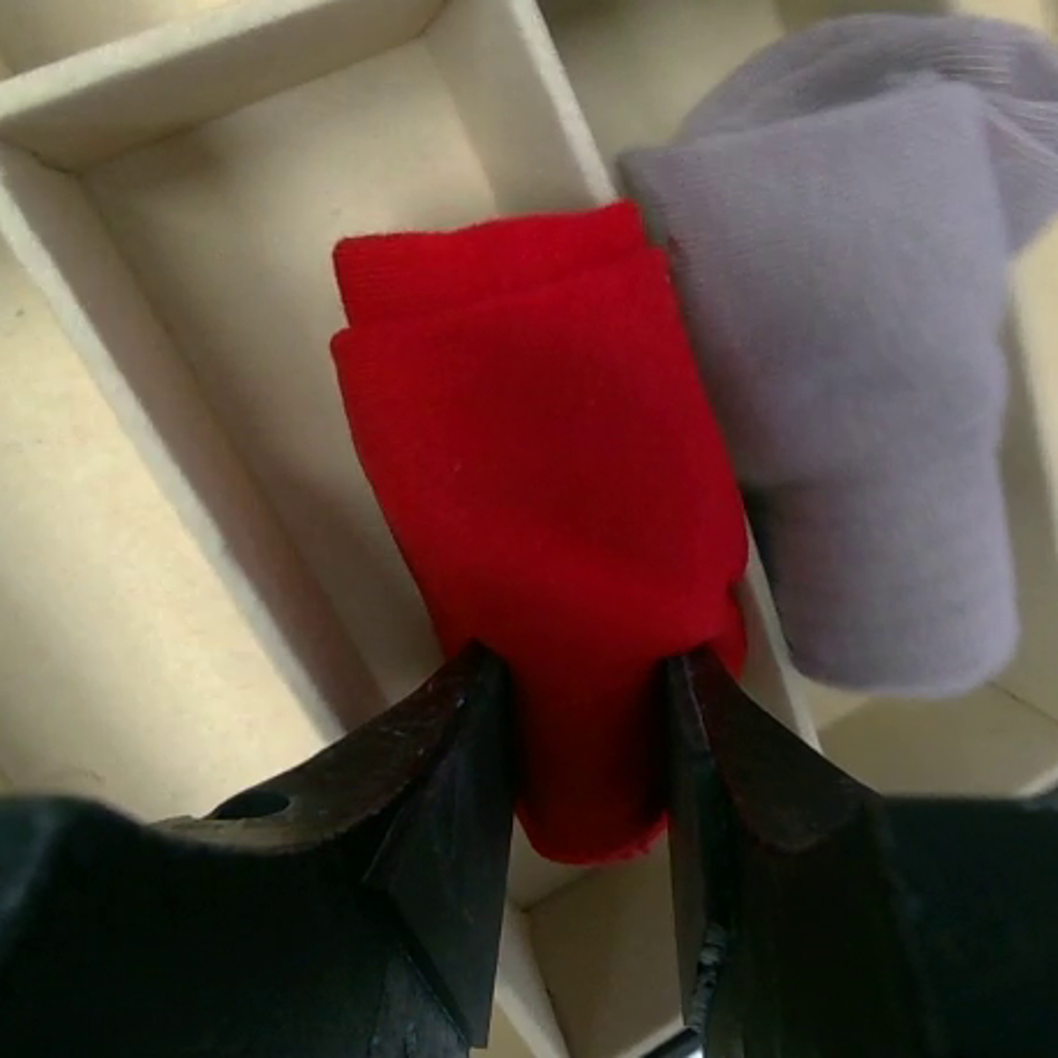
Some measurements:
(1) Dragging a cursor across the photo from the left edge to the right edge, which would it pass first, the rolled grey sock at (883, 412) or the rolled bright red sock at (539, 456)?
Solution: the rolled bright red sock
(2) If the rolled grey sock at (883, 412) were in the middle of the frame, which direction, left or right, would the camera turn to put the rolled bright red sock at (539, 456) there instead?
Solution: left
